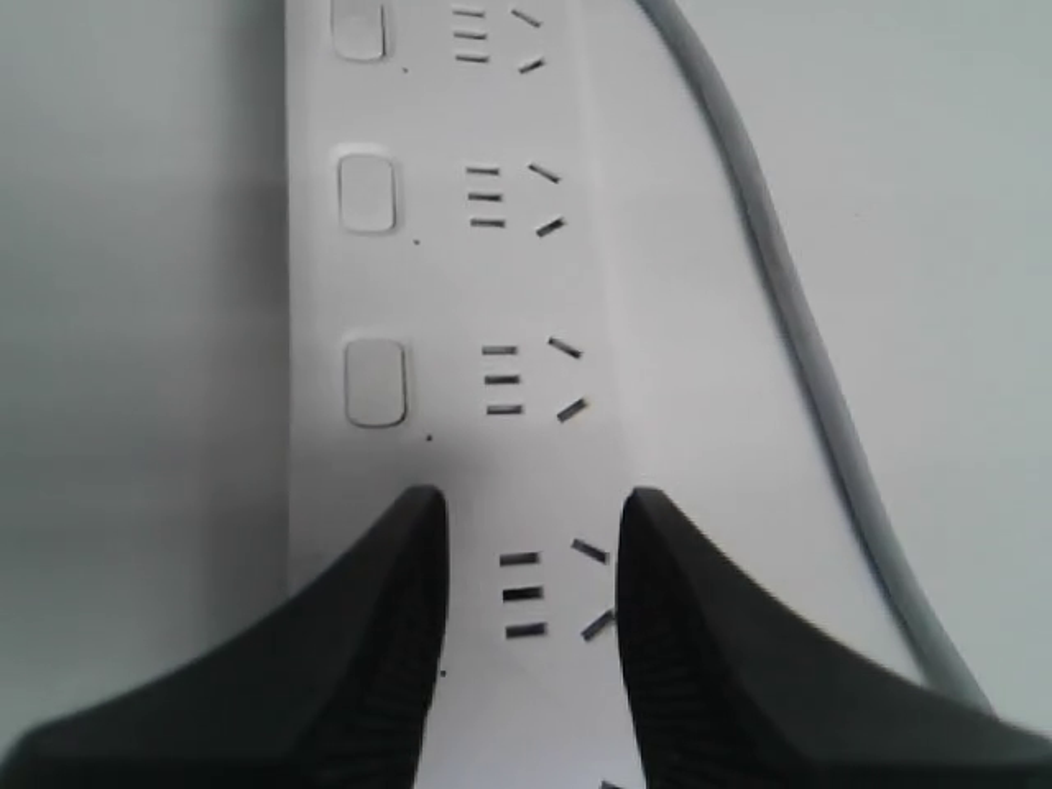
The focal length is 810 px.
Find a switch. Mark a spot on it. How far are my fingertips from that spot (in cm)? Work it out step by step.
Where the fingertips would meet: pixel (535, 587), depth ≈ 12.0 cm
Switch: pixel (367, 176), depth ≈ 17.3 cm
Ahead = object depth − fingertip depth = 17.3 − 12.0 = 5.3 cm
Right of the fingertips ≈ -3.5 cm
Down from the fingertips ≈ -7.3 cm
Distance = √(ahead² + right² + down²) = √(5.3² + (-3.5)² + (-7.3)²) = 9.7 cm
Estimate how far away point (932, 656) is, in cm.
21.8
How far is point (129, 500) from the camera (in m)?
0.172
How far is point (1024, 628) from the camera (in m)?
0.230
